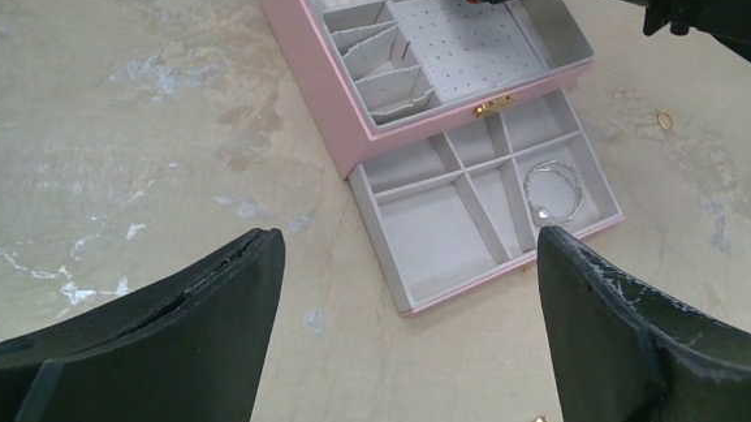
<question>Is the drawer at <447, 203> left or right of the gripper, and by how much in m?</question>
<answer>right by 0.015 m</answer>
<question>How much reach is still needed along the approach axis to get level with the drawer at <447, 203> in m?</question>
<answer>0.192 m</answer>
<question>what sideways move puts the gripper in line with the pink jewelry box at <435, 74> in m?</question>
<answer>right by 0.006 m</answer>
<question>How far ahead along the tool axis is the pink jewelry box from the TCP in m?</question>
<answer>0.240 m</answer>
